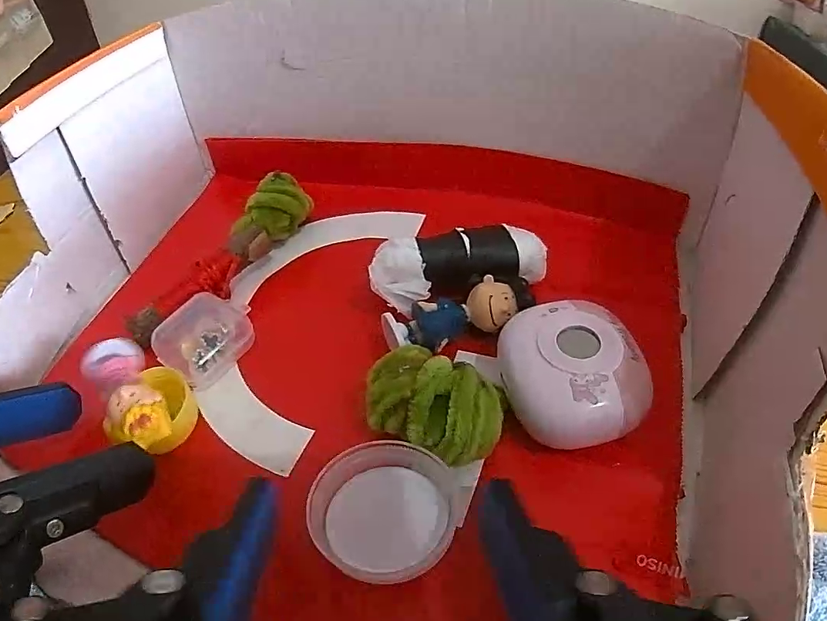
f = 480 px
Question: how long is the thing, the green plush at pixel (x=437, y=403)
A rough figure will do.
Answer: A ruler laid along the green plush at pixel (x=437, y=403) would read about 0.04 m.

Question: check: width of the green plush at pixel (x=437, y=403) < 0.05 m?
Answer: Yes

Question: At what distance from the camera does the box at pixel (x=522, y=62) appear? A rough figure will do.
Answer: The photo places the box at pixel (x=522, y=62) at a depth of 0.16 m.

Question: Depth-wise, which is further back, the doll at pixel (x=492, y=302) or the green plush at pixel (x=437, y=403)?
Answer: Comparing the green plush at pixel (x=437, y=403) and the doll at pixel (x=492, y=302), the more distant object is the doll.

